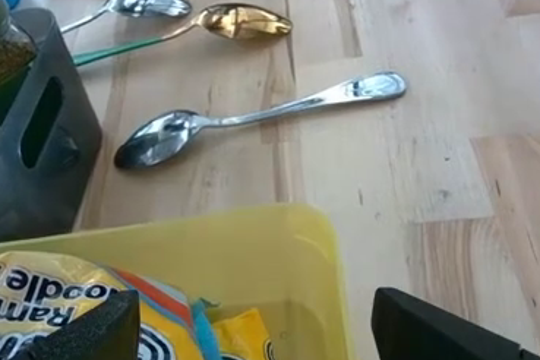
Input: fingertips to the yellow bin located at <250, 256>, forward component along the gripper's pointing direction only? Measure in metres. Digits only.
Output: 0.084
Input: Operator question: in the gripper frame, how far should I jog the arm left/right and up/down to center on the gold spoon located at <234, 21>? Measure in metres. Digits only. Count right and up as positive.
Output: (0.003, 0.077)
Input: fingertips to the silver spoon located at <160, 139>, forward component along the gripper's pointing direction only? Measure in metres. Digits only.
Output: 0.195
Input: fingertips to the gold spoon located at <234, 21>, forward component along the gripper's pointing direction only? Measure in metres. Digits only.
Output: 0.263
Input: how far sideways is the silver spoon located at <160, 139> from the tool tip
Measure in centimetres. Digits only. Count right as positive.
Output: -4.4
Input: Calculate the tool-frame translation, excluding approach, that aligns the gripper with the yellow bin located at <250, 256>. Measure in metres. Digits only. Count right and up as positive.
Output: (0.004, -0.024)
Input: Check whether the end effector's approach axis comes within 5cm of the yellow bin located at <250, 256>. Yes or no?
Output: Yes
